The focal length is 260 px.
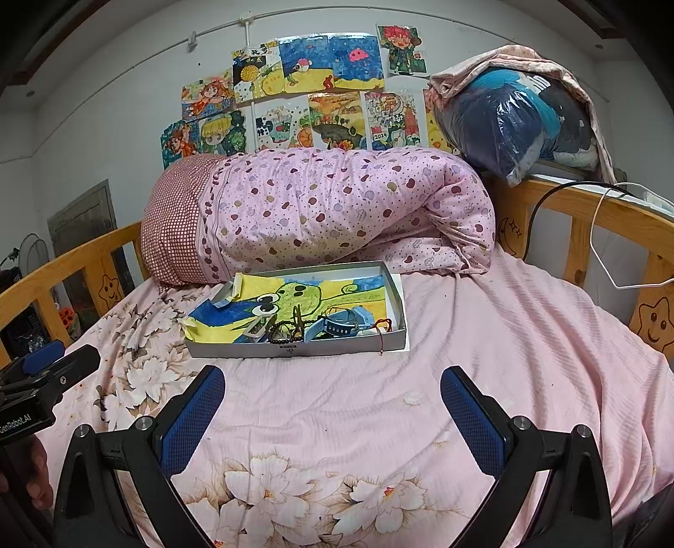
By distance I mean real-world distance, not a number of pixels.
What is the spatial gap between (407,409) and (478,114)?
23.85 inches

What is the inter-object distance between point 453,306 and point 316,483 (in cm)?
34.4

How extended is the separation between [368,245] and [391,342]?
314 mm

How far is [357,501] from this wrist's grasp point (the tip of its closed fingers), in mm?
143

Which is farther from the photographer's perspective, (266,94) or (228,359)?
(266,94)

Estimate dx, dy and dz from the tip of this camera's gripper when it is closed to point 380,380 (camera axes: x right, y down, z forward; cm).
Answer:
(5.7, 6.9, 17.2)

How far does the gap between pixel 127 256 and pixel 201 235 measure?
3.968 feet

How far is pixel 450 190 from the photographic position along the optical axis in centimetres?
45.9

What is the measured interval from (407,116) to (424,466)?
137.8 centimetres

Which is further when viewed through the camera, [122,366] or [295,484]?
[122,366]

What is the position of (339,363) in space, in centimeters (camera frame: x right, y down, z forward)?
(0.9, 9.3, 33.8)

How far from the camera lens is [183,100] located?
35.39 inches

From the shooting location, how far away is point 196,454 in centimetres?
21.1

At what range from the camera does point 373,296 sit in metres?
0.49

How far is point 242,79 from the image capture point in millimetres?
889

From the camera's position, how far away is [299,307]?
1.586 ft

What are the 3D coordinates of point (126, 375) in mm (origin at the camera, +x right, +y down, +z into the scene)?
(-345, 136, 315)

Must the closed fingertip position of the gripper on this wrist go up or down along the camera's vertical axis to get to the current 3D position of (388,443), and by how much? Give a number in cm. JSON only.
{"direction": "down", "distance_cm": 10.7}

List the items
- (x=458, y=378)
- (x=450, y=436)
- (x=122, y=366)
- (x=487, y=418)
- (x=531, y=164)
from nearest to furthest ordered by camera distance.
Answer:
1. (x=487, y=418)
2. (x=458, y=378)
3. (x=450, y=436)
4. (x=122, y=366)
5. (x=531, y=164)

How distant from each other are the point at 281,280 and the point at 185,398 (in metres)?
0.50

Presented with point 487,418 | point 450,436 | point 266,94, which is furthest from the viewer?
point 266,94

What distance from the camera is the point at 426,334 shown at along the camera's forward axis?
355mm

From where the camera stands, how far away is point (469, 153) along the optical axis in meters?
0.50

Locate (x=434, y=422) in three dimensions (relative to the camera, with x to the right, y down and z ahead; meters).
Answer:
(0.104, 0.130, 0.226)

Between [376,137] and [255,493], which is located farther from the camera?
[376,137]

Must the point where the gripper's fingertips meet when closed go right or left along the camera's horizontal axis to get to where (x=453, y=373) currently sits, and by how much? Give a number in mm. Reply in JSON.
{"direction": "right", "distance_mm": 51}

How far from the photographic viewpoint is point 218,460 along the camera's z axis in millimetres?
205
